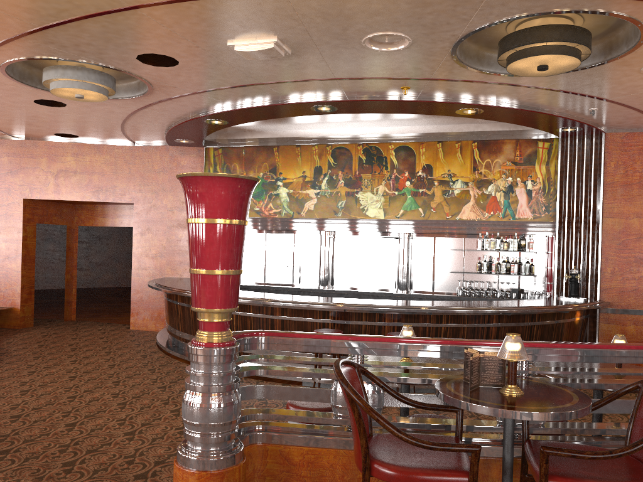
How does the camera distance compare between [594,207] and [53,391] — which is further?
[594,207]

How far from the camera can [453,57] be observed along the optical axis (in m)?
5.41

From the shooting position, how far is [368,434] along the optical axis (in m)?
2.58

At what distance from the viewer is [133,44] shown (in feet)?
17.6

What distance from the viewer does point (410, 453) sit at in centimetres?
239

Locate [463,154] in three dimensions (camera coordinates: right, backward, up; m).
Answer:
(2.35, -9.25, 1.56)

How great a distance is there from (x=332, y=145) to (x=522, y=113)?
359 cm

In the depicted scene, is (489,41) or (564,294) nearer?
(489,41)

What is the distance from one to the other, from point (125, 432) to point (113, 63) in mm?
3775

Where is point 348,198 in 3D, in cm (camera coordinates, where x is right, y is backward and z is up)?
(48, -983, 90)

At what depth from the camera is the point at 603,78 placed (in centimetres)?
593

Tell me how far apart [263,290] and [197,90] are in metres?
4.18

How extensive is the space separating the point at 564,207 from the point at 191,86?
584cm

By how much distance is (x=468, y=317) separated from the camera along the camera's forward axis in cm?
686

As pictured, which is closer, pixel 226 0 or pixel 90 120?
pixel 226 0

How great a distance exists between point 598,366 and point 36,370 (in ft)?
21.6

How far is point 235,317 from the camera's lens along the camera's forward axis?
7400mm

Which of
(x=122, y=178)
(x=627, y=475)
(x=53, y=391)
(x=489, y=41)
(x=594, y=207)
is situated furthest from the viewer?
(x=122, y=178)

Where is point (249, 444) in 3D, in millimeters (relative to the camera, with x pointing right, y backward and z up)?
(-360, -2788, -979)

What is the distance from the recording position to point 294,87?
6638mm

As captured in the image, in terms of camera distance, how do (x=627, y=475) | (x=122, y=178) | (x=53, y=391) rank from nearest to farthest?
(x=627, y=475) < (x=53, y=391) < (x=122, y=178)

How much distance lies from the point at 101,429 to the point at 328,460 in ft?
10.2

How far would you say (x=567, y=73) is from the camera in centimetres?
583
